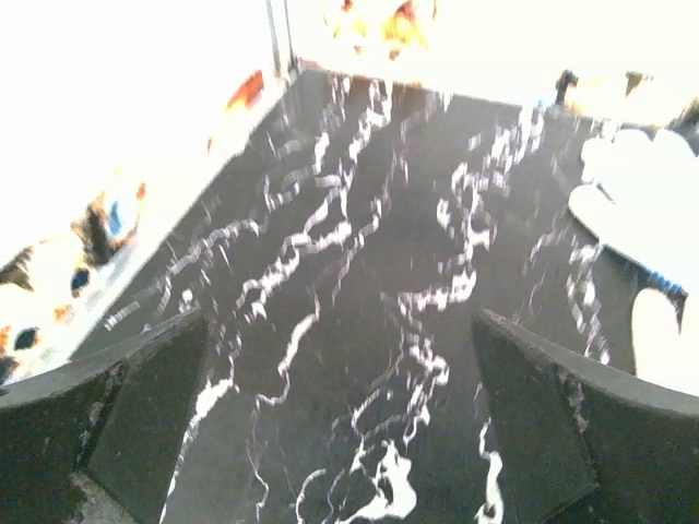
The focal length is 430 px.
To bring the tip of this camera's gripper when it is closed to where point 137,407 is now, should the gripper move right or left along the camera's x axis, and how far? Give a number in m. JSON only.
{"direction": "left", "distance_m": 0.047}

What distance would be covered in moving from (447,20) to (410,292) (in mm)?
331

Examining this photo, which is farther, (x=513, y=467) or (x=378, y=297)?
(x=378, y=297)

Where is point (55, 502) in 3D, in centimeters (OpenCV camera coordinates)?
(-4.9, 4.1, 7.3)

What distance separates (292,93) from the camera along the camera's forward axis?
1.610 ft

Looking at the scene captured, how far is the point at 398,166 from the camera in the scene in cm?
40.6

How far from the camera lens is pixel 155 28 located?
1.214 ft

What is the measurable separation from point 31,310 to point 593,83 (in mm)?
584

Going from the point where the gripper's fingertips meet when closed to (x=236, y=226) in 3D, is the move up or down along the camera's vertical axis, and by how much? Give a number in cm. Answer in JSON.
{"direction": "up", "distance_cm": 5.2}

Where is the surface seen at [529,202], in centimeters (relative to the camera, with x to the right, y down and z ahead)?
(16.4, -5.5, 37.2)

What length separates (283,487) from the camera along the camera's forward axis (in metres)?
0.242

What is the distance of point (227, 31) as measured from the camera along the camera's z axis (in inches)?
18.30

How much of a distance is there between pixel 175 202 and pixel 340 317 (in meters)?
0.217

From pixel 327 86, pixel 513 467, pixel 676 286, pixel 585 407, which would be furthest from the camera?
pixel 327 86

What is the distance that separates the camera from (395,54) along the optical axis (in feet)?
1.686

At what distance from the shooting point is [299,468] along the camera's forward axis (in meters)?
0.248

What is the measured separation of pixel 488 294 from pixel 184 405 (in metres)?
0.246

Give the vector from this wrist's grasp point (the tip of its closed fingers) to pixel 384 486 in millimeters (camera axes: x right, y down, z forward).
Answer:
(26, 106, 91)

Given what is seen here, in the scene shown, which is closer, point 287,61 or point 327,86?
point 327,86

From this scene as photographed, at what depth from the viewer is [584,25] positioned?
0.423 metres

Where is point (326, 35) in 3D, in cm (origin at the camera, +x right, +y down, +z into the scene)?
(-1.9, -28.6, 52.8)

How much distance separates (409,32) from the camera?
49.0cm

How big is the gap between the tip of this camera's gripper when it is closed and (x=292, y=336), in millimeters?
158

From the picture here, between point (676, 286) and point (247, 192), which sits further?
point (247, 192)

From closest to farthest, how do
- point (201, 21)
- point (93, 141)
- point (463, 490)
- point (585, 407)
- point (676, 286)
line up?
point (585, 407) < point (463, 490) < point (676, 286) < point (93, 141) < point (201, 21)

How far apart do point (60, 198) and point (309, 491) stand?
28.6cm

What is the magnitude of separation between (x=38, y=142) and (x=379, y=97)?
329mm
